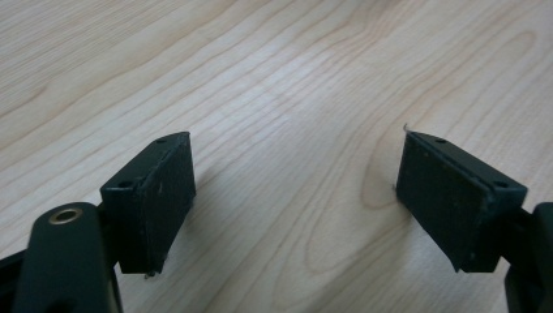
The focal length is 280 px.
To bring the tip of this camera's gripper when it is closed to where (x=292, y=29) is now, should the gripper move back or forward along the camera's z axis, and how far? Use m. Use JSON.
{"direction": "forward", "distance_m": 0.026}

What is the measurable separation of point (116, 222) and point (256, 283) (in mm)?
49

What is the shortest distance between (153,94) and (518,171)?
15.1 centimetres

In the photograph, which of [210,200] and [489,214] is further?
[210,200]

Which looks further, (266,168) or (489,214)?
(266,168)

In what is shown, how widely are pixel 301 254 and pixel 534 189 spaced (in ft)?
0.30

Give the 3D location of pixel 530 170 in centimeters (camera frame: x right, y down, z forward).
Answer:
(9.8, 0.5, 10.9)

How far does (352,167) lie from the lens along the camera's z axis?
0.11 meters

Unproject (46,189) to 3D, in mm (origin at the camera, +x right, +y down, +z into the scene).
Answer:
(-85, 12, 104)

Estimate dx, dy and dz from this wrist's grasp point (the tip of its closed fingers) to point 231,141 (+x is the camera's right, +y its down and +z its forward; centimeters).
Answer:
(-2.8, -0.8, 0.1)

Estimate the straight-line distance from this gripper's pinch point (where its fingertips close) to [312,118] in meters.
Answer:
0.02

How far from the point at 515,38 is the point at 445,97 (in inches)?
2.16

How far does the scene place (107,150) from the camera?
111 mm

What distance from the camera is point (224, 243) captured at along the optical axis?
0.317ft

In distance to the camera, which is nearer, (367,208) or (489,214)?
(489,214)

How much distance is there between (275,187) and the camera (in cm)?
10.5

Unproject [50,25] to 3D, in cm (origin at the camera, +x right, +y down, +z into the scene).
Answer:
(-11.1, -6.5, 13.8)

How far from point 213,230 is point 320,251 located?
3.7 centimetres

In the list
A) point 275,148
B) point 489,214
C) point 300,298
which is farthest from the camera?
point 275,148

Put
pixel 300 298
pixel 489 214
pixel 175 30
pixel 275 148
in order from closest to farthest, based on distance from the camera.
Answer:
pixel 489 214, pixel 300 298, pixel 275 148, pixel 175 30

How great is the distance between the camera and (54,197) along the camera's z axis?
103mm

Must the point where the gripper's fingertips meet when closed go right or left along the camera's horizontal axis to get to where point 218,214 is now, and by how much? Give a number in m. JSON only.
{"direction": "left", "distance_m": 0.031}

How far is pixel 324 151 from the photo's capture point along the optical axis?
0.11 m

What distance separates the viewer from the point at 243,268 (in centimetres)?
9.4

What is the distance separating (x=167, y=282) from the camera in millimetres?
92

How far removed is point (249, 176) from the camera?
4.20 inches

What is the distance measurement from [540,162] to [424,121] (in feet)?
0.15
